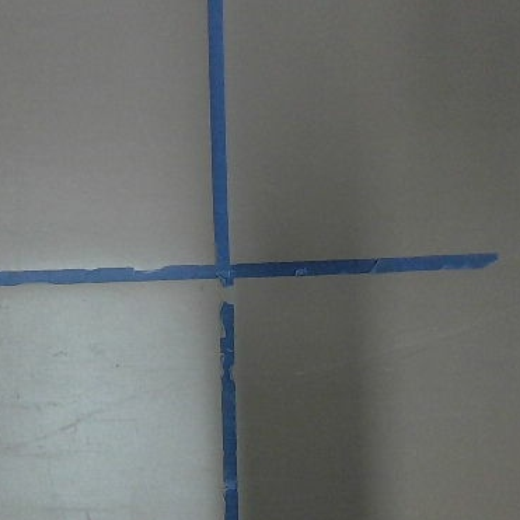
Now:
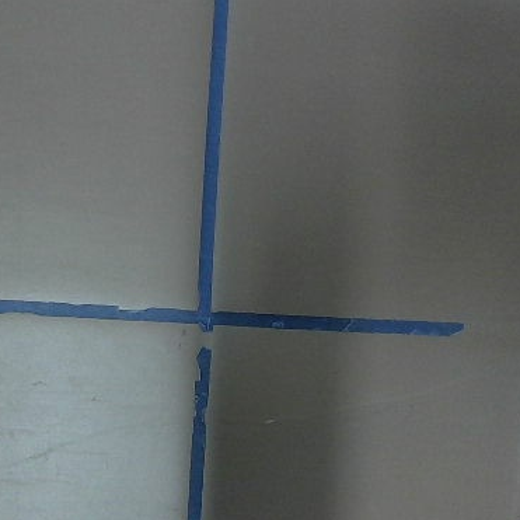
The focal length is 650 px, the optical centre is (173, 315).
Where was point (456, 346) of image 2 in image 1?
[491, 278]
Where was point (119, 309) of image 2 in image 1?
[135, 270]
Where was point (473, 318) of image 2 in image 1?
[506, 247]
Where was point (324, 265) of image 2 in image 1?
[345, 205]
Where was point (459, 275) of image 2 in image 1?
[489, 202]
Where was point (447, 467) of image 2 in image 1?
[490, 405]
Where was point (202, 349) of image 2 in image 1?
[224, 304]
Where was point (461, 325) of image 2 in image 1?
[495, 256]
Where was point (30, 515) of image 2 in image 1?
[64, 487]
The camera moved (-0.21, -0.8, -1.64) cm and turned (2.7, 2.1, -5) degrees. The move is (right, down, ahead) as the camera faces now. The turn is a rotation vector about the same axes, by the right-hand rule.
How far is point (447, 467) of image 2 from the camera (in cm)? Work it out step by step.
In image 1: (490, 405)
Lens distortion: small
Corrected for the turn = (490, 405) rotated by (-2.7, -2.1, 5) degrees = (453, 461)
Shift in x = 453 - 447 = 6 px, too small to triangulate
Estimated depth ≈ 47.7 cm
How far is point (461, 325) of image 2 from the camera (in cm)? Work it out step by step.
In image 1: (495, 256)
Lens distortion: small
Corrected for the turn = (495, 256) rotated by (-2.7, -2.1, 5) degrees = (468, 314)
Shift in y = 314 - 325 = -11 px
Pixels from centre = 314 - 315 = -1 px
Depth = (focal length · move down - pixels from centre · move ahead) / shift = (650 · (-0.8) - (-1) · (-1.64)) / (-11) = (-520 - 1.64) / (-11) = -521.64 / (-11) = 47.4 cm
